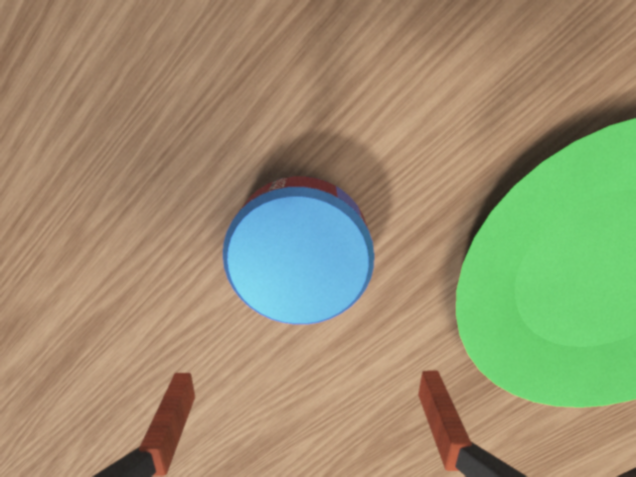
distance from camera to the can at pixel (299, 251)?
Answer:
about 184 mm
Which one is closer to the lens, the plate at pixel (559, 278) or the point at (207, 101), in this image?
Answer:
the point at (207, 101)
Camera distance of the point at (357, 311)?
Answer:
about 240 mm
Which of the point at (178, 356) and the point at (484, 213) is at the front, depth-wise?
Answer:
the point at (484, 213)
I want to know how far the point at (161, 91) is from the camera.
Answer:
about 187 mm
Looking at this photo, what's the depth of the point at (84, 55)?
Answer:
about 181 mm
From the camera's point of view, is the point at (288, 268) more than 300 mm away? Reply YES or NO.
Answer:
NO
